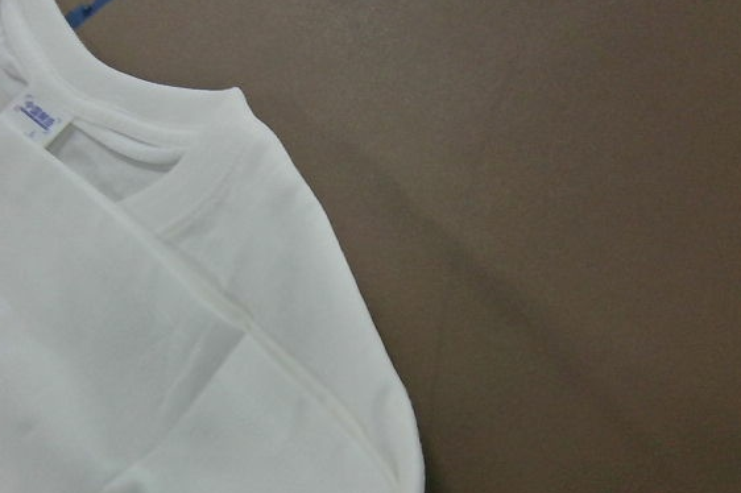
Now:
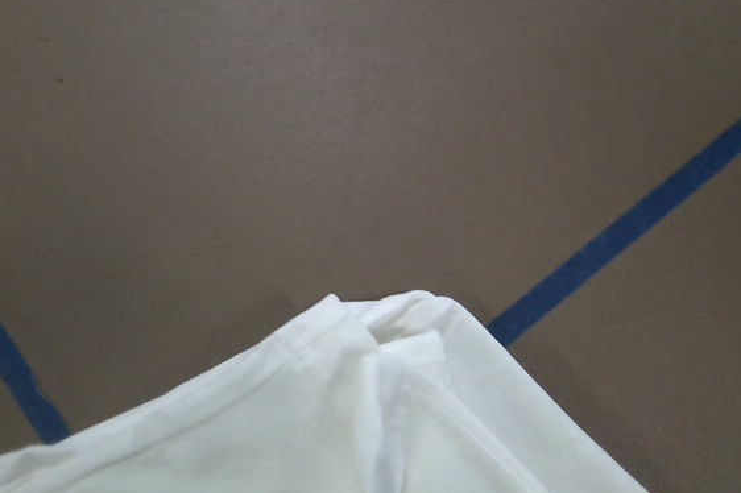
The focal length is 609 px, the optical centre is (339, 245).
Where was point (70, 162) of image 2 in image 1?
out of view
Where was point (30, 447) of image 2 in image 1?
out of view
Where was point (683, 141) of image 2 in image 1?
out of view
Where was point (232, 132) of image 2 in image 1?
out of view
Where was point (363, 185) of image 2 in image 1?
out of view
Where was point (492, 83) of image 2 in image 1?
out of view
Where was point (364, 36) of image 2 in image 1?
out of view
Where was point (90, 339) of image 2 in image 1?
out of view
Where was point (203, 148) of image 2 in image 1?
out of view
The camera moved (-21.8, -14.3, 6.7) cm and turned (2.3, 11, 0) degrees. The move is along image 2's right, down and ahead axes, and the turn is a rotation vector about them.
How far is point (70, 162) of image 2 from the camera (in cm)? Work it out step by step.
Match in image 1: out of view, so can't triangulate
Depth by eye: about 23.9 cm
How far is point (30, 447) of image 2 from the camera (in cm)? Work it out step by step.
Match in image 1: out of view, so can't triangulate
Depth by eye: about 20.5 cm
